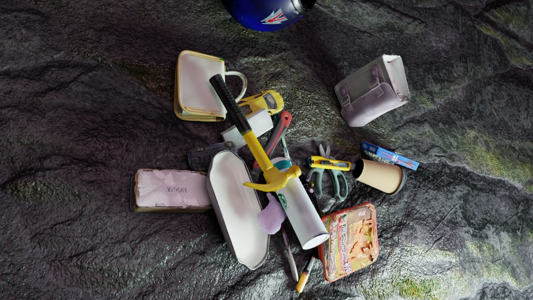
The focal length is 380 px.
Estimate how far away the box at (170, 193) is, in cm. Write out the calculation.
Edges: (130, 192), (207, 193)
Actual span across the view ≈ 16.5 cm
Span in the image = √((207 - 130)² + (193 - 192)²) = 77 px
Distance = focal length · actual span / span in the image = 380 · 16.5 / 77 = 81.4 cm
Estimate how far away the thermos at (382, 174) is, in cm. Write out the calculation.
Edges: (352, 171), (405, 181)
Actual span across the view ≈ 15.6 cm
Span in the image = √((405 - 352)² + (181 - 171)²) = 54 px
Distance = focal length · actual span / span in the image = 380 · 15.6 / 54 = 109.8 cm
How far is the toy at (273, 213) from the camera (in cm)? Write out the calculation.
Edges: (278, 201), (265, 232)
Actual span across the view ≈ 8.0 cm
Span in the image = √((278 - 265)² + (232 - 201)²) = 34 px
Distance = focal length · actual span / span in the image = 380 · 8.0 / 34 = 89.4 cm
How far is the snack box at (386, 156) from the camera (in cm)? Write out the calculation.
Edges: (361, 144), (417, 167)
Actual span across the view ≈ 18.1 cm
Span in the image = √((417 - 361)² + (167 - 144)²) = 61 px
Distance = focal length · actual span / span in the image = 380 · 18.1 / 61 = 112.8 cm
